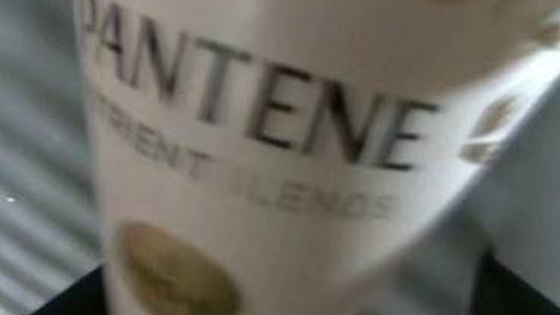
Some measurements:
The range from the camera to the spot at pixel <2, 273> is 137 millimeters.
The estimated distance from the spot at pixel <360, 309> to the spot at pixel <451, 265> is 23 millimeters.
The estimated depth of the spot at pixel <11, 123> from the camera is 107 millimeters.
